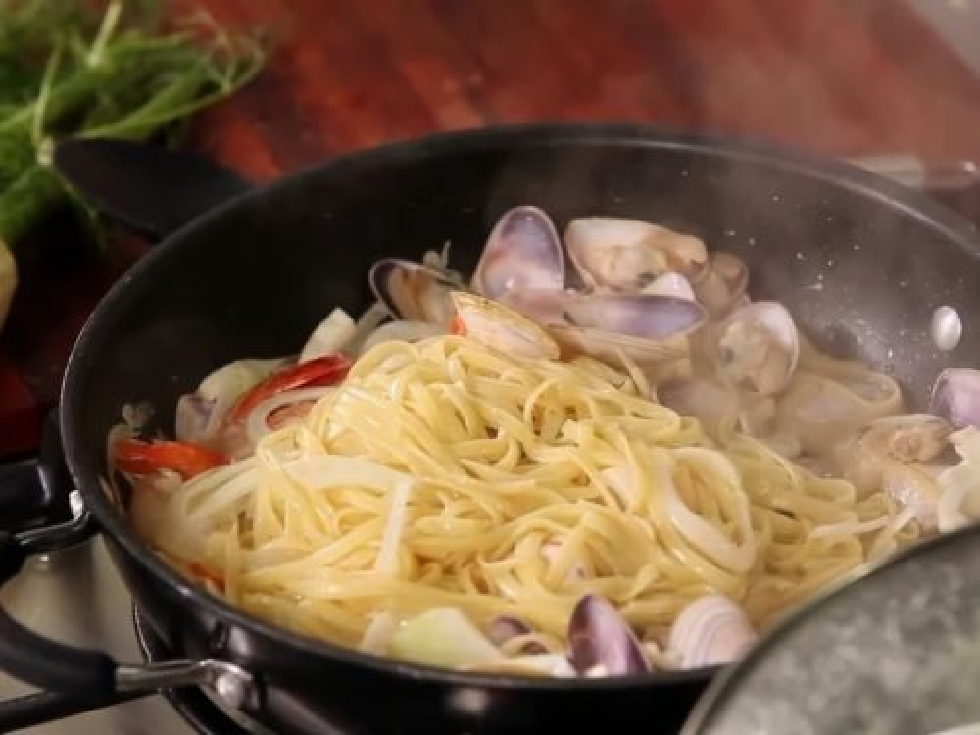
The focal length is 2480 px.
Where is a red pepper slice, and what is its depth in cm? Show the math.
Position in the image: (293, 381)
Edge pixels: (228, 414), (349, 359)
Span in pixels = sqrt((349 - 228)**2 + (414 - 359)**2) = 133 px
Physical span ~ 4.4 cm
Distance = focal length * physical span / span in pixels = 2480 * 4.4 / 133 = 82.0 cm
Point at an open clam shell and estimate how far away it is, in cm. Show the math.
Position in the image: (630, 251)
Edge pixels: (565, 245), (706, 257)
Span in pixels = sqrt((706 - 565)**2 + (257 - 245)**2) = 142 px
Physical span ~ 4.9 cm
Distance = focal length * physical span / span in pixels = 2480 * 4.9 / 142 = 85.6 cm
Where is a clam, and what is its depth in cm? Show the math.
Position in the image: (628, 326)
Edge pixels: (547, 326), (698, 326)
Span in pixels = 698 - 547 = 151 px
Physical span ~ 5.0 cm
Distance = focal length * physical span / span in pixels = 2480 * 5.0 / 151 = 82.1 cm
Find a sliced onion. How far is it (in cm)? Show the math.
Position in the image: (706, 530)
Edge pixels: (675, 449), (743, 571)
Span in pixels = sqrt((743 - 675)**2 + (571 - 449)**2) = 140 px
Physical span ~ 4.1 cm
Distance = focal length * physical span / span in pixels = 2480 * 4.1 / 140 = 72.6 cm
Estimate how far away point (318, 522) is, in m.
0.747
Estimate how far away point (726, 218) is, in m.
0.867
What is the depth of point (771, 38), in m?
1.048
